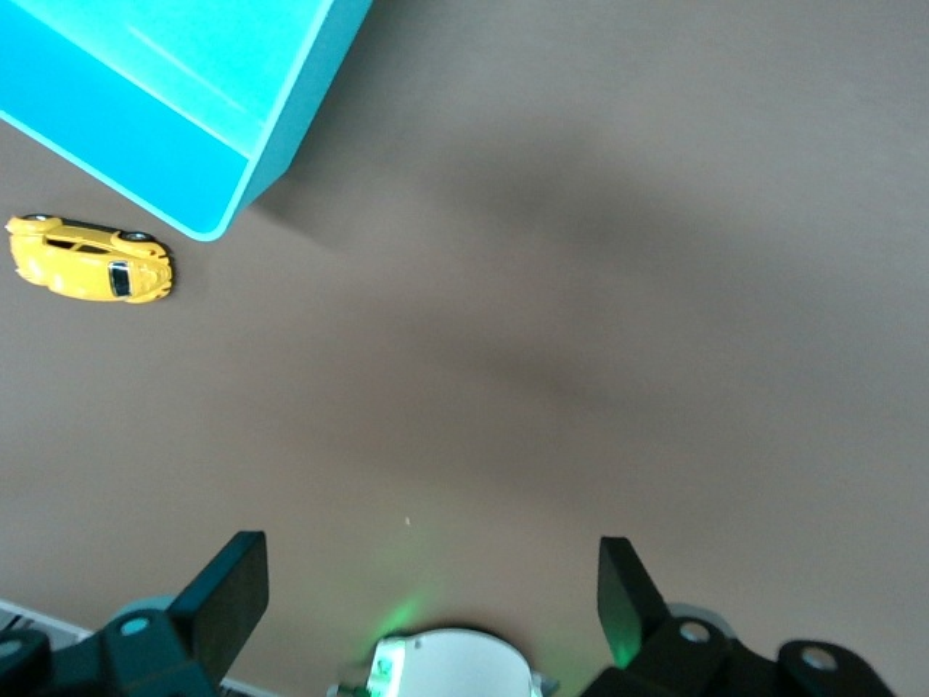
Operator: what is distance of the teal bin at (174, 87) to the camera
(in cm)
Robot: 33.4
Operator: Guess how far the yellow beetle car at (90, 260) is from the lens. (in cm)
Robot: 36.3
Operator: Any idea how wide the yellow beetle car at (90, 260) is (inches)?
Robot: 2.1
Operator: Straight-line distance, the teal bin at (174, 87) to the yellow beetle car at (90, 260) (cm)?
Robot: 12.4
